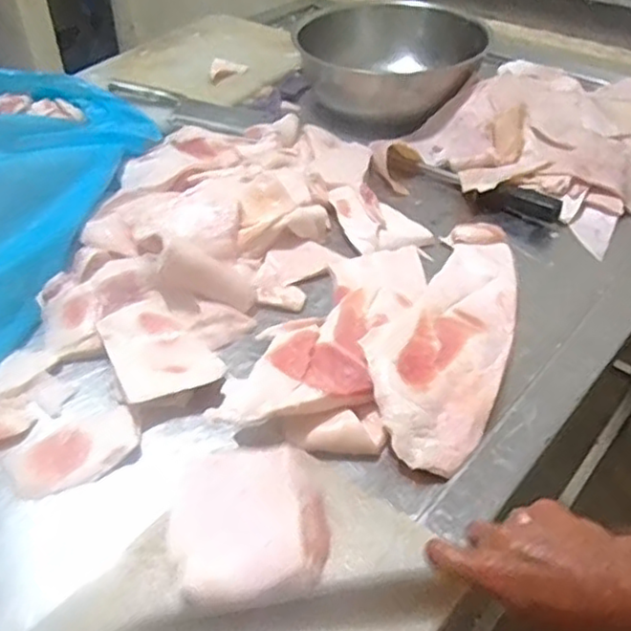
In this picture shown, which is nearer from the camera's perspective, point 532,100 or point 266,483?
point 266,483

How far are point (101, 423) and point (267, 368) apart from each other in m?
0.172

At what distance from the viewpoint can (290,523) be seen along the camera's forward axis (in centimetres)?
54.3

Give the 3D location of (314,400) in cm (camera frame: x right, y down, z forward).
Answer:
(-0.1, 7.8, 61.9)

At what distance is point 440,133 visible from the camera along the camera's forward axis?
3.593 ft

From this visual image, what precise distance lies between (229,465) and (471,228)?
456mm

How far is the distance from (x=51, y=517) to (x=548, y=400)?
47.8 cm

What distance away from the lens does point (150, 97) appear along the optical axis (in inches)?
44.92

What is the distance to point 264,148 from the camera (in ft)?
3.266

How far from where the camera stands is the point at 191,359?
27.08 inches

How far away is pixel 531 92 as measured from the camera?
1.049 meters

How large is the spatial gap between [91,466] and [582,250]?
25.74 inches

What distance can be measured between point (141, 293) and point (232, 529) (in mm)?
314

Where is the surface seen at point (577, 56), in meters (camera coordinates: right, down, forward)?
(0.663, -0.653, 1.700)

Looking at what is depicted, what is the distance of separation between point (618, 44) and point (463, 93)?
32.09 inches

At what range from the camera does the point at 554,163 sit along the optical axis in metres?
0.960

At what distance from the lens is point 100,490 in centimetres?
61.6

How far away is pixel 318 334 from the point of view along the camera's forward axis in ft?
2.278

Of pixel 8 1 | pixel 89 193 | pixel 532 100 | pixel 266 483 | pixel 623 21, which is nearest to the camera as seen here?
pixel 266 483

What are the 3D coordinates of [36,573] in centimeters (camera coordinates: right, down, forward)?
(-23.5, 21.7, 56.7)

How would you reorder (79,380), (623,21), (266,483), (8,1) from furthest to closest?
(8,1) → (623,21) → (79,380) → (266,483)

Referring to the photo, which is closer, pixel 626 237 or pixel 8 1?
pixel 626 237

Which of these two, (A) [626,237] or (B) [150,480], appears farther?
(A) [626,237]
